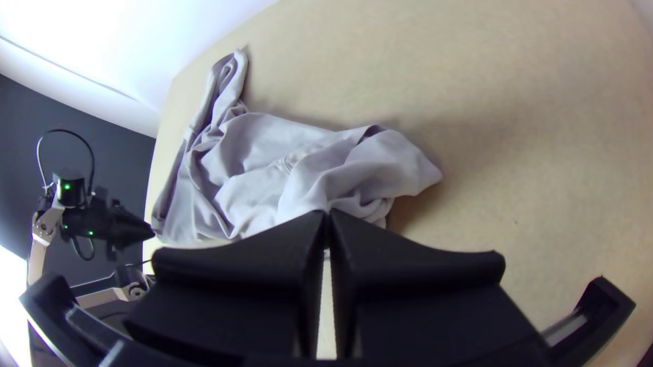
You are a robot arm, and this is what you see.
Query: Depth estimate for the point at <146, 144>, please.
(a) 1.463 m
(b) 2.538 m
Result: a
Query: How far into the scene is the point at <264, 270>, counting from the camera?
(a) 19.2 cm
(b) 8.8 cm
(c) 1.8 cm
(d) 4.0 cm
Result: d
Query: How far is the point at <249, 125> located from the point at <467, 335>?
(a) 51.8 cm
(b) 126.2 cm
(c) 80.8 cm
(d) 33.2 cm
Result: d
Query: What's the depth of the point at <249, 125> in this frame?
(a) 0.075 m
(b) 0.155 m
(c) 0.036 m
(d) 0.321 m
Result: d
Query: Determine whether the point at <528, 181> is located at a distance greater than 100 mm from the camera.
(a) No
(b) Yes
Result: b
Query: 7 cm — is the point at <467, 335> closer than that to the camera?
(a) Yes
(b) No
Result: a
